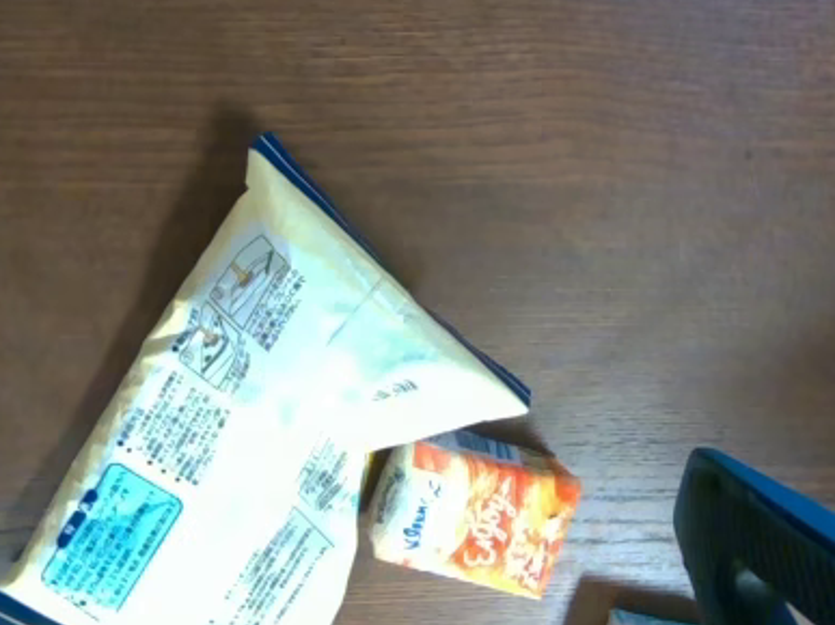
<question>Would you say the small orange box at [475, 516] is wider than 50 millimeters? (Y/N)</question>
<answer>Y.</answer>
<question>Using depth, how far is the white bag at [270, 419] from the small orange box at [475, 516], in mm? Just the number.</question>
<answer>93</answer>
